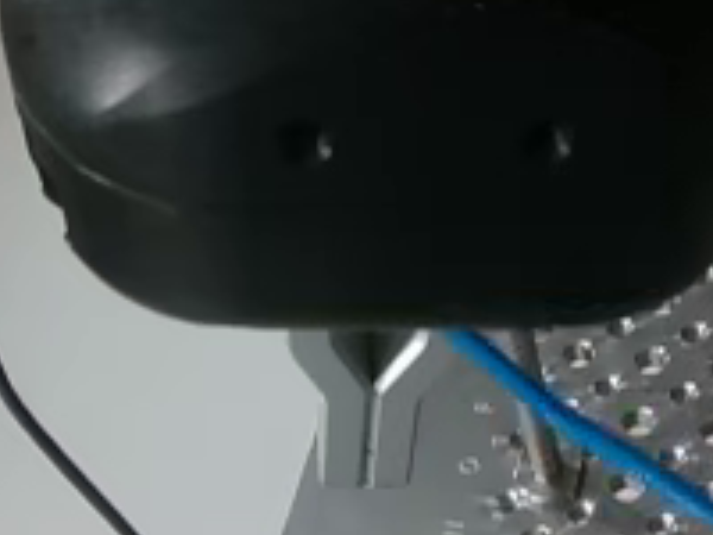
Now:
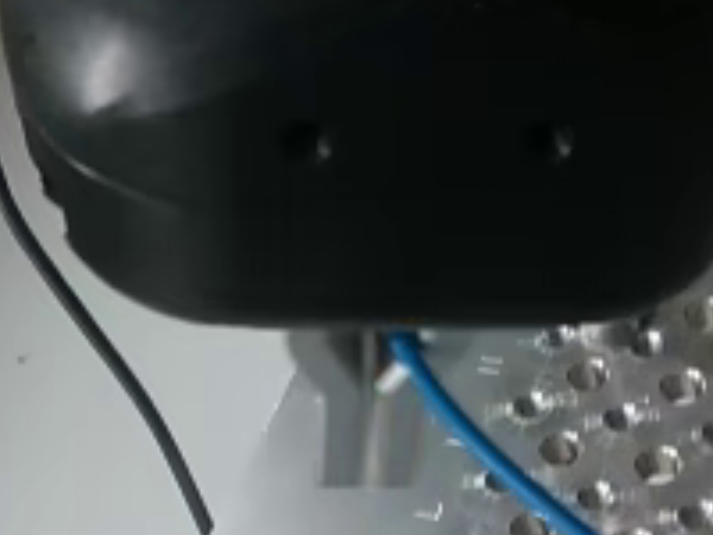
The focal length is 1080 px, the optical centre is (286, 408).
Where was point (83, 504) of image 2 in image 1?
out of view
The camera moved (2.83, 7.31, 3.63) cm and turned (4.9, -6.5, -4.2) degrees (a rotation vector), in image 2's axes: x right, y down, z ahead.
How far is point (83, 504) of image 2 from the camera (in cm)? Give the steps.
Match in image 1: out of view, so can't triangulate
Depth by eye ≈ 124.2 cm
